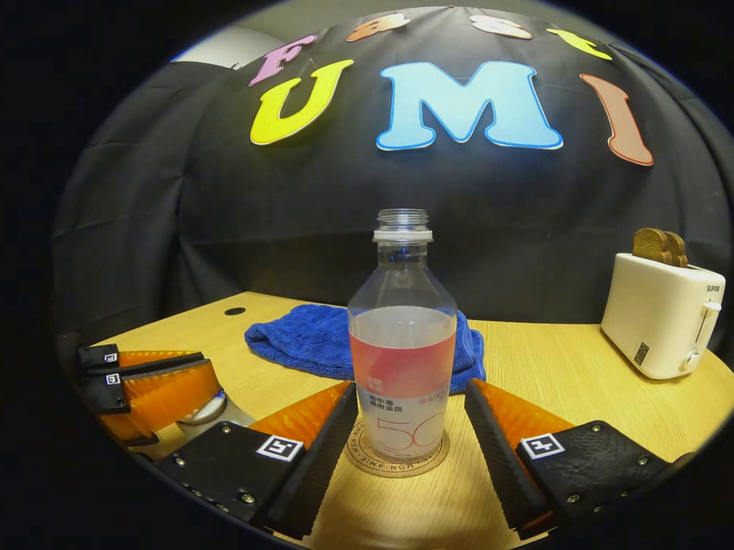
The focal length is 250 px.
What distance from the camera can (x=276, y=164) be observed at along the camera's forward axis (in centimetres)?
55.4

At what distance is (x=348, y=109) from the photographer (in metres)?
0.444

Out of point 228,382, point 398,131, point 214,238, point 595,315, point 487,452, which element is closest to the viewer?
point 487,452

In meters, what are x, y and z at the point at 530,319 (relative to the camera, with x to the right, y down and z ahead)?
(0.295, 0.093, 0.370)

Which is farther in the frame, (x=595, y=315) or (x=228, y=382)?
(x=595, y=315)

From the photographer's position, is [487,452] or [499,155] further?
[499,155]

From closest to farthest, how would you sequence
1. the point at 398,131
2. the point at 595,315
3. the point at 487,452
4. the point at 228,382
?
1. the point at 487,452
2. the point at 228,382
3. the point at 595,315
4. the point at 398,131

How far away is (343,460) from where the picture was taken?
5.54 inches

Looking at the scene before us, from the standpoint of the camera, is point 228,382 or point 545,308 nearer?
point 228,382

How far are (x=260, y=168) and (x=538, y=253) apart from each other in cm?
70.2

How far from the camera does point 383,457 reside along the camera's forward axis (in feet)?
0.443

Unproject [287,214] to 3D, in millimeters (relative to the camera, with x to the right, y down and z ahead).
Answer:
(-201, -168, 567)

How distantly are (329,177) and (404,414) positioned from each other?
20.18 inches

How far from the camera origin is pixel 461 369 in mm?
221

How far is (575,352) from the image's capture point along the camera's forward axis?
0.236 metres

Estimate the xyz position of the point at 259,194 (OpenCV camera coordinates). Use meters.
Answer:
(-0.299, -0.245, 0.590)

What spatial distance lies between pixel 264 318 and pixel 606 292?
71.0 centimetres

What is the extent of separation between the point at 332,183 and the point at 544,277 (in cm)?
47.2

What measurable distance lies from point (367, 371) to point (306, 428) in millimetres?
46

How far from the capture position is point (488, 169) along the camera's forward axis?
353 mm

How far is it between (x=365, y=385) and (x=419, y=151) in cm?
44.4

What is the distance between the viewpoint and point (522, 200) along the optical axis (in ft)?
1.111

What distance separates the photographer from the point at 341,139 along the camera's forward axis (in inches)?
18.27
